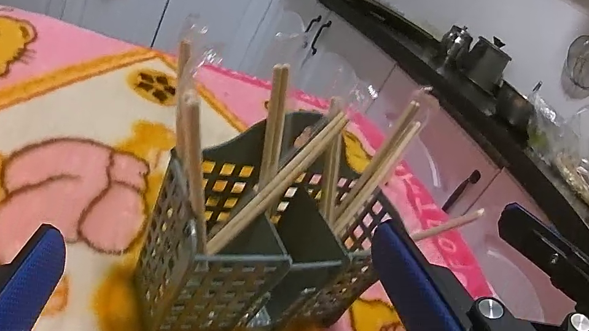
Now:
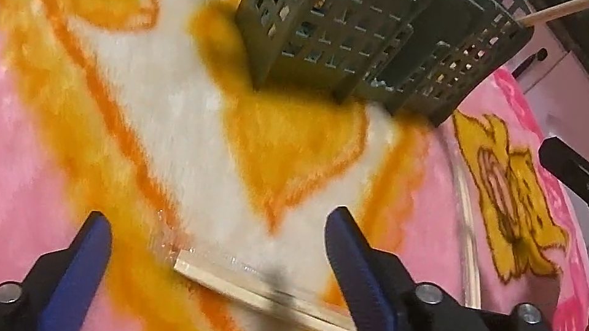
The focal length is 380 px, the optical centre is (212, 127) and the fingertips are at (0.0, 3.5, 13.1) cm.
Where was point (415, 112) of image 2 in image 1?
[302, 324]
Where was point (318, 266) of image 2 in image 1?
out of view
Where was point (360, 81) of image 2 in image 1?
[236, 327]
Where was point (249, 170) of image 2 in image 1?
out of view
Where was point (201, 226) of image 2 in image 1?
out of view
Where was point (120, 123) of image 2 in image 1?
out of view
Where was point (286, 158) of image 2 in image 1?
out of view
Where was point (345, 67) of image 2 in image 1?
[219, 323]
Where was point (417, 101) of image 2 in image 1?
[302, 318]
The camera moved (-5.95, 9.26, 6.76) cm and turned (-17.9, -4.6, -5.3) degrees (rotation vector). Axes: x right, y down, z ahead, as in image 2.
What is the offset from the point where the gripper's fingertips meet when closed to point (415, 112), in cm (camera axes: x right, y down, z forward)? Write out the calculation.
In image 1: (302, 324)
Lens distortion: too large to triangulate
Depth ≈ 25.5 cm
Right of the camera ≈ 15.2 cm
Down from the camera ≈ -1.1 cm
Offset = (right, down, depth) - fingertips = (15.2, -1.1, 25.5) - (0.0, 3.5, 13.1) = (15.2, -4.6, 12.4) cm
Is that point where the fingertips would close? no
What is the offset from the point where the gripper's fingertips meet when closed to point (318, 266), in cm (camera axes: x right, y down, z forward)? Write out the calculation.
In image 1: out of view, so can't triangulate
Depth ≈ 15.0 cm
Right of the camera ≈ 4.5 cm
Down from the camera ≈ 6.0 cm
Offset = (right, down, depth) - fingertips = (4.5, 6.0, 15.0) - (0.0, 3.5, 13.1) = (4.5, 2.5, 1.9) cm
Is that point where the fingertips would close? no
